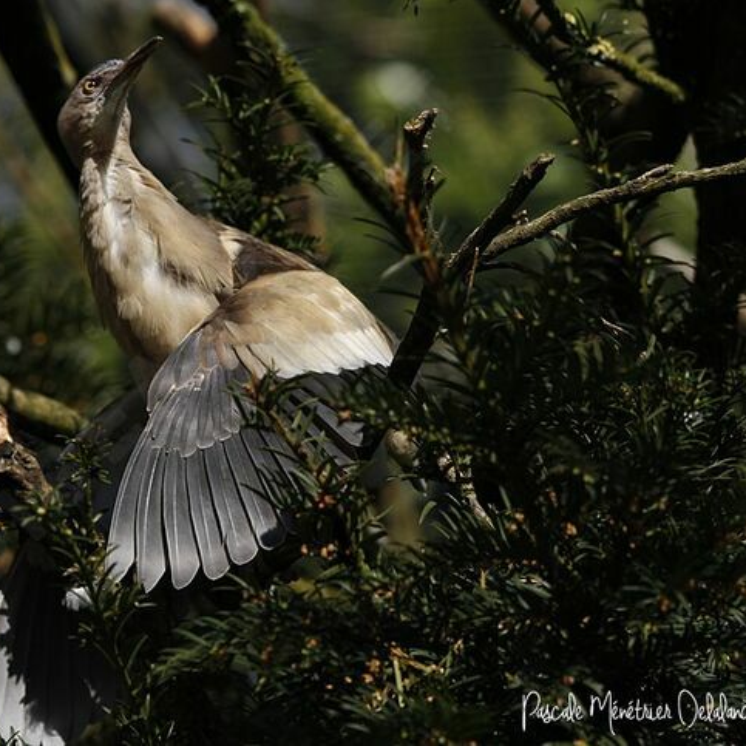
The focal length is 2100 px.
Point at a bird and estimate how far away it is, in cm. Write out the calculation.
Pixel: (190, 383)
Opposite edges: (79, 729), (159, 37)
Apparent size = √((159 - 79)² + (729 - 37)²) = 697 px
Real size ≈ 34.1 cm
Distance = focal length · real size / apparent size = 2100 · 34.1 / 697 = 102.7 cm
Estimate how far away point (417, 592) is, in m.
0.772
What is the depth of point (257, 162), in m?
1.059
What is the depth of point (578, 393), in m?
0.744
